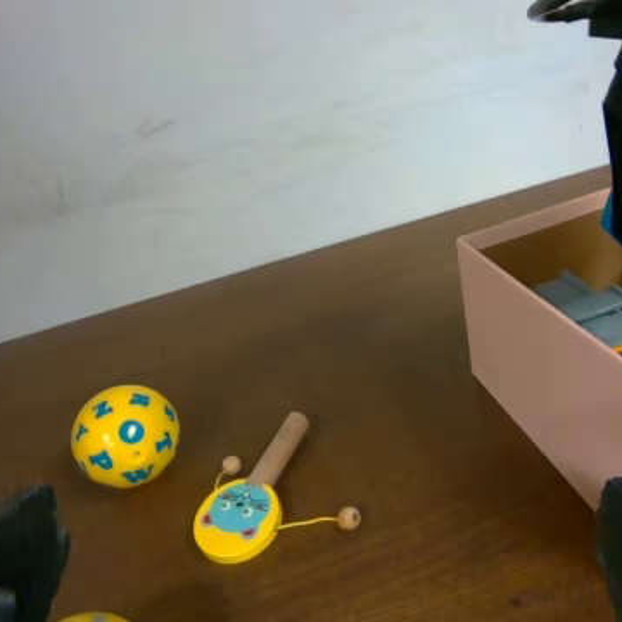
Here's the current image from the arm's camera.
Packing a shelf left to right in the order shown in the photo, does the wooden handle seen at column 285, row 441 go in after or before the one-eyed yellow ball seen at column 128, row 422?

after

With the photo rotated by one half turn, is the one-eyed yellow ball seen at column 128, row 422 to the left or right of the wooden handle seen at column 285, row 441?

right

